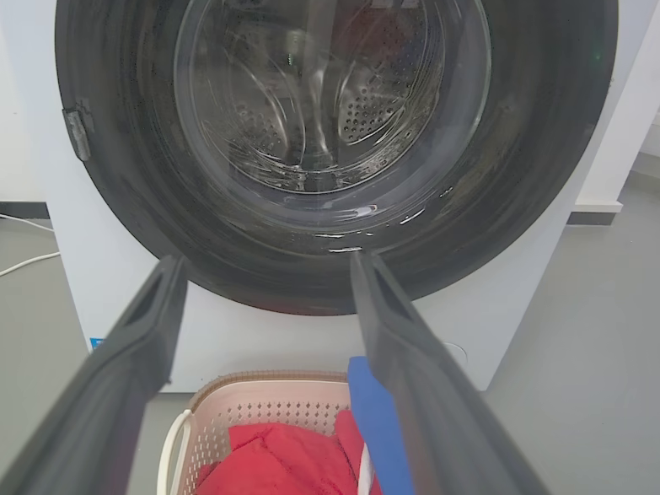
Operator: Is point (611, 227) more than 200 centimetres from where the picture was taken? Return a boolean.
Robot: False
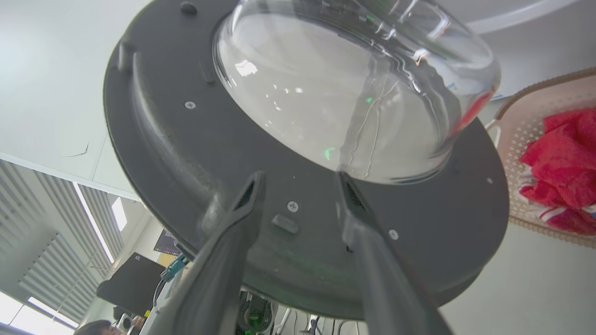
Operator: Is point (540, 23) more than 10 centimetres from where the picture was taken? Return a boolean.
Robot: True
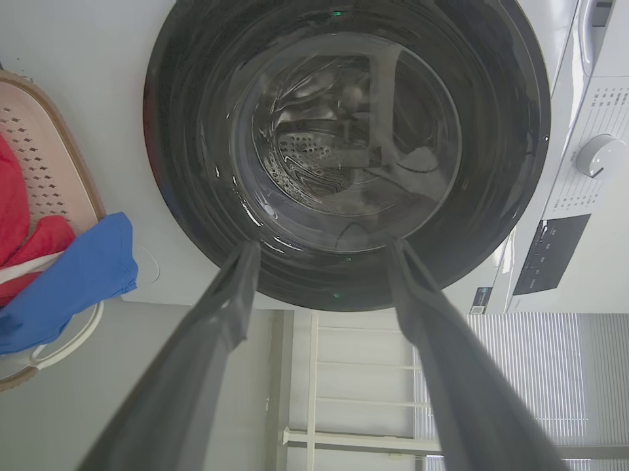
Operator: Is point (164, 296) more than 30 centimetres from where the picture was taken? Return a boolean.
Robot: True
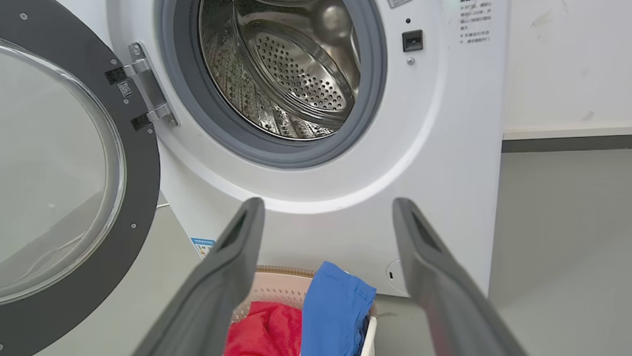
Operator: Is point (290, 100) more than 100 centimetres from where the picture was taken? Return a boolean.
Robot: False
